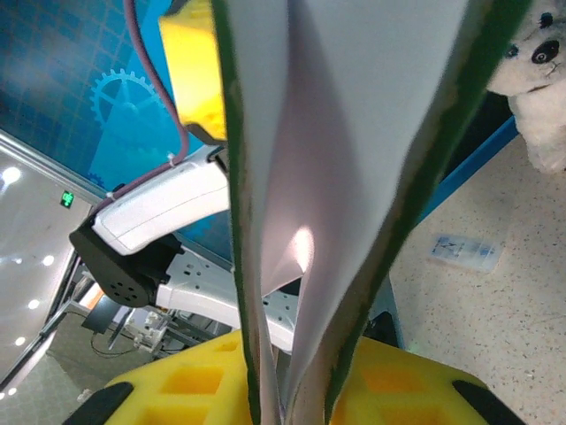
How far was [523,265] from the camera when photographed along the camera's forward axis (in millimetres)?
403

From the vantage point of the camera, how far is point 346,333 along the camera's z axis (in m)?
0.061

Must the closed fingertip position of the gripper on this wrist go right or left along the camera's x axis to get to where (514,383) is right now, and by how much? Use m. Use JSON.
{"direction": "right", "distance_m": 0.228}

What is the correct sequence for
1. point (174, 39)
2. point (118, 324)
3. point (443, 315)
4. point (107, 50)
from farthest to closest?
point (118, 324) > point (107, 50) > point (443, 315) > point (174, 39)

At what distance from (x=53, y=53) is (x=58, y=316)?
137.35 inches

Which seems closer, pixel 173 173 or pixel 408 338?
pixel 173 173

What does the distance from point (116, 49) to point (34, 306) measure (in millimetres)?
3780

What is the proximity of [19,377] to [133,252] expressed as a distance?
393.3 centimetres

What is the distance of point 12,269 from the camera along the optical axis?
130.42 inches

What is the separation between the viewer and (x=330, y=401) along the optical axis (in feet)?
0.215

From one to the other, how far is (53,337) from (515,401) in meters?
3.977

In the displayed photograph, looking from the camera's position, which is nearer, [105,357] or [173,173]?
[173,173]

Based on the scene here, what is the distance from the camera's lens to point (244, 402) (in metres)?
0.062

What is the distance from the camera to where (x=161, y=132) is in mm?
677

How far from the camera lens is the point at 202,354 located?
0.244ft

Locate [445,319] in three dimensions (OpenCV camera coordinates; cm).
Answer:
(21.5, 13.8, 46.0)

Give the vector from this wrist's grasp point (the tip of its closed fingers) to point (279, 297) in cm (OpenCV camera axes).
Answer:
(-0.8, 7.1, 35.5)

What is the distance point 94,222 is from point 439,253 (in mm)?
464

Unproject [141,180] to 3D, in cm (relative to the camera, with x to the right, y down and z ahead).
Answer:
(-14.3, -3.6, 34.5)

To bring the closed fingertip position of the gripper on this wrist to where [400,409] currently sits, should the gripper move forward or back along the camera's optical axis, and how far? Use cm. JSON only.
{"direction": "back", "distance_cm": 3.5}

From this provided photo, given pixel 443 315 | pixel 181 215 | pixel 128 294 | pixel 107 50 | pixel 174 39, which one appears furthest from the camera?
pixel 107 50

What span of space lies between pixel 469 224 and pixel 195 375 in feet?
1.770

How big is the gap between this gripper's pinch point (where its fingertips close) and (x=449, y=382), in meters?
0.042

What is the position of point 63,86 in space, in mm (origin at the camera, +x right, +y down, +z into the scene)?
(-420, -246, 651)

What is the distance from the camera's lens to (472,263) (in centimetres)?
45.3

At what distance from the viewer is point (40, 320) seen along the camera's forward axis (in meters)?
3.452

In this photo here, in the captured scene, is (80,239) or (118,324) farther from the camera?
(118,324)
